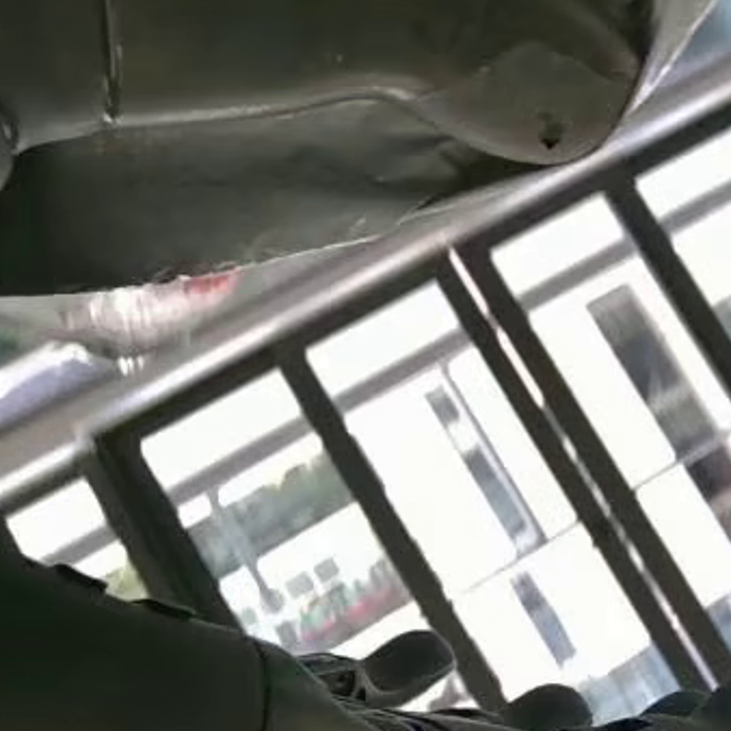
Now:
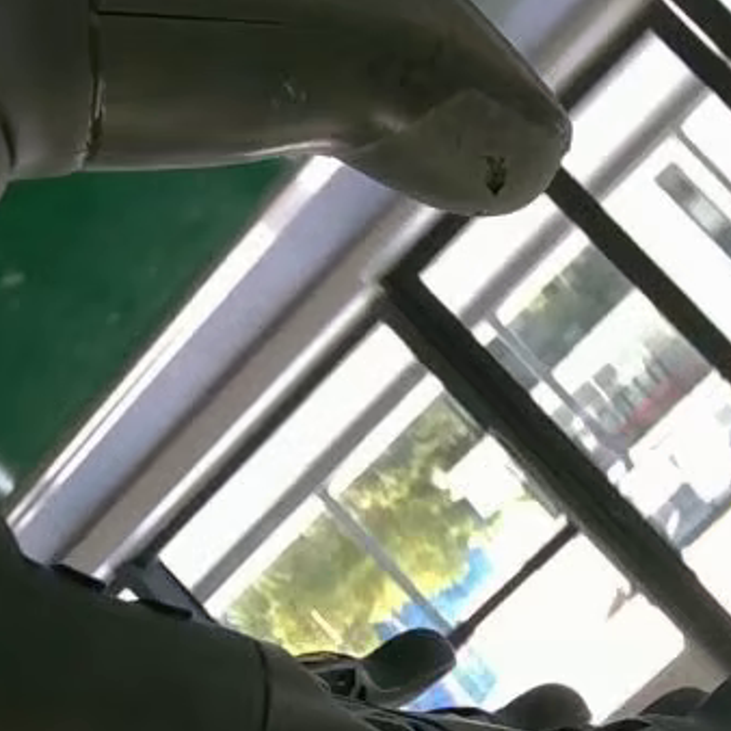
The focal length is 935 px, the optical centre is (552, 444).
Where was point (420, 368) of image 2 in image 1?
[110, 529]
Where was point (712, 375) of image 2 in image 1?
[413, 599]
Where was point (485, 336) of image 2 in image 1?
[197, 511]
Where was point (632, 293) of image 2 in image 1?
[355, 503]
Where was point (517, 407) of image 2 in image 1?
[208, 599]
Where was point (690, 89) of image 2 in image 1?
[457, 337]
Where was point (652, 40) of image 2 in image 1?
[432, 287]
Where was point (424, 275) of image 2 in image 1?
[146, 441]
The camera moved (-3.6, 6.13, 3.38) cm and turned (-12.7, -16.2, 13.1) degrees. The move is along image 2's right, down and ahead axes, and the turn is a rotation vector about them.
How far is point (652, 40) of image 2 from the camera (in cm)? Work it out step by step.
Same point in image 1: (432, 287)
Lens distortion: small
With the camera's turn undone = (432, 287) rotated by (12.7, 16.2, -13.1) degrees = (638, 66)
Shift in y = 66 − 40 = 26 px
Pixels from centre = 66 − 444 = -378 px
Depth = (focal length × move down − pixels from centre × move ahead) ÷ shift = (935 × 6.13 − (-378) × 3.38) ÷ 26 = (5731.55 − (-1277.64)) ÷ 26 = 7009.19 ÷ 26 = 269.6 cm
